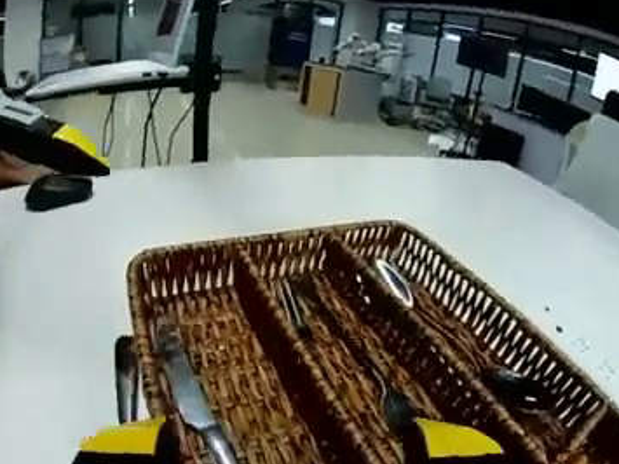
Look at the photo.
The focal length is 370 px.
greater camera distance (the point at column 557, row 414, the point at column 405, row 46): the point at column 405, row 46
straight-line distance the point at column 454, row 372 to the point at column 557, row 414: 10.2 centimetres
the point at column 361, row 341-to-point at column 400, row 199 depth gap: 28.6 centimetres
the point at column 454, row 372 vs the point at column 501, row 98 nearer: the point at column 454, row 372
